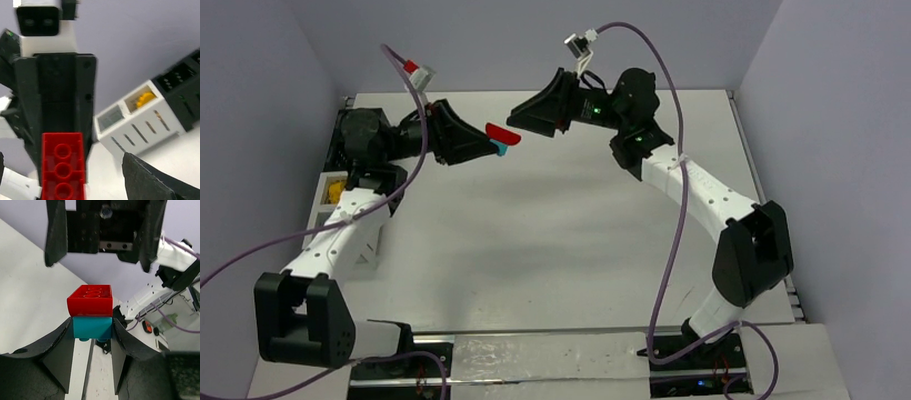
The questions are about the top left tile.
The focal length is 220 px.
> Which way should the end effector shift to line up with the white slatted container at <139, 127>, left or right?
right
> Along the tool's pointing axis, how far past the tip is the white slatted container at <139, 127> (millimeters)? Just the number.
280
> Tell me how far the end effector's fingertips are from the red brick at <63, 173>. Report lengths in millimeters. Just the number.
30
